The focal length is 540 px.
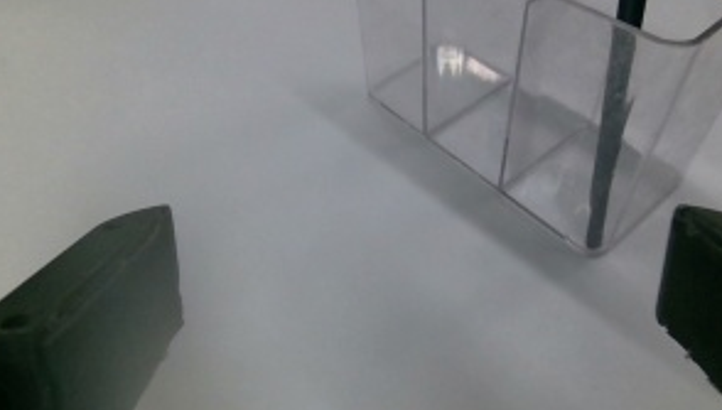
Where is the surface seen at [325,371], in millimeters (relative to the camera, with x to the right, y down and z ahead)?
(-11, 50, 162)

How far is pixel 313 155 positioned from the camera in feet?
0.732

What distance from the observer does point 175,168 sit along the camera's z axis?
226 millimetres

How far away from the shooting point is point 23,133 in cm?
25.0

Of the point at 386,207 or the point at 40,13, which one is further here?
the point at 40,13

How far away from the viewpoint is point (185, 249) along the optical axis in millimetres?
198

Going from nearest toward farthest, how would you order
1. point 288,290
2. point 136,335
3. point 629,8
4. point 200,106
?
1. point 136,335
2. point 629,8
3. point 288,290
4. point 200,106

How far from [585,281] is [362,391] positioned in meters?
0.080

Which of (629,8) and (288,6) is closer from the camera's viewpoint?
(629,8)

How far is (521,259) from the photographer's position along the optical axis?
0.181 meters

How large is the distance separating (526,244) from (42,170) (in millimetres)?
204

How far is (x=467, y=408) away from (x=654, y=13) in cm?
14.0

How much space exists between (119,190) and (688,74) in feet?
0.667

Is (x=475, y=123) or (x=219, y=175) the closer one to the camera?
(x=475, y=123)

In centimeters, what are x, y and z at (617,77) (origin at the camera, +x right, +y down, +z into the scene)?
(6.3, -3.1, 12.9)

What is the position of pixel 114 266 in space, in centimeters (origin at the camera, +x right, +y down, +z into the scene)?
(-3.3, 0.8, 7.1)

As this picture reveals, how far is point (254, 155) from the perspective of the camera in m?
0.226

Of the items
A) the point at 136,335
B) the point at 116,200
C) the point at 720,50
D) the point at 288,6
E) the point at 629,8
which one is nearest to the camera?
the point at 136,335

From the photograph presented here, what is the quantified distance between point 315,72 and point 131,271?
0.660 feet

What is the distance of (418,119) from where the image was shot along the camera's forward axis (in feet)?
0.718

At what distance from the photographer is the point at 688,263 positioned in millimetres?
84

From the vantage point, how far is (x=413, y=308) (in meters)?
0.173

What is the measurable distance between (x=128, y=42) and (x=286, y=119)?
4.69 inches
